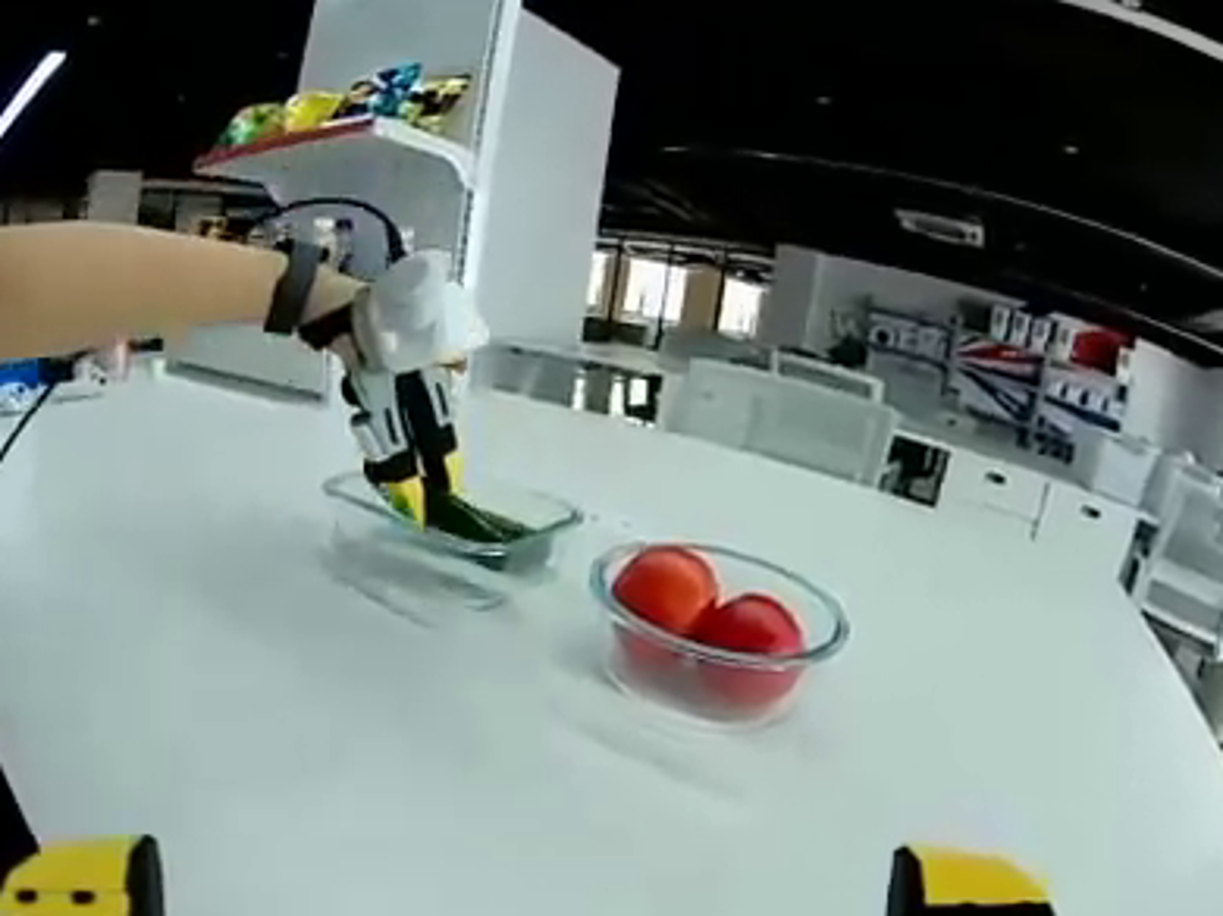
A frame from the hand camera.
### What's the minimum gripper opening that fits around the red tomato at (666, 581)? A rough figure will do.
The real width of the red tomato at (666, 581) is roughly 6 centimeters.

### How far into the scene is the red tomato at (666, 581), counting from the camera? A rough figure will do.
Relative to the camera, the red tomato at (666, 581) sits at a depth of 41 centimeters.

